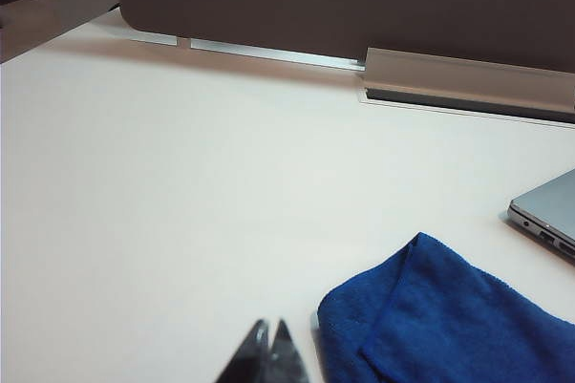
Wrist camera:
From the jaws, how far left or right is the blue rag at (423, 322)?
right by 8.0 cm
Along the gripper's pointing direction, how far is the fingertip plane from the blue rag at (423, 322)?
roughly 13.5 cm
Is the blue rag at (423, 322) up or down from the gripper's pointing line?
down
